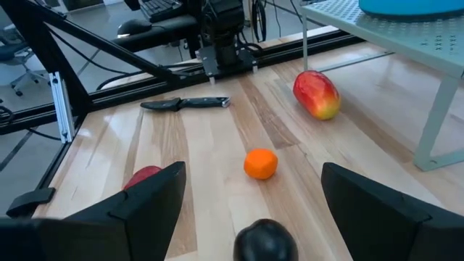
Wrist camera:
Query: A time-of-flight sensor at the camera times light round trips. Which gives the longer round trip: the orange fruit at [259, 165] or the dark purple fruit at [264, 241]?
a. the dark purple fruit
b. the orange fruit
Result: b
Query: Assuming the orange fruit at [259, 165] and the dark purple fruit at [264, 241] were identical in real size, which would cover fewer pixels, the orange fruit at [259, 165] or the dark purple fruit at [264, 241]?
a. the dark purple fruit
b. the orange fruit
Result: b
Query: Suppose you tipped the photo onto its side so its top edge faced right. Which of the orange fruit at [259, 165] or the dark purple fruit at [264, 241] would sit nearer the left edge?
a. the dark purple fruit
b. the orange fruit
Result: a
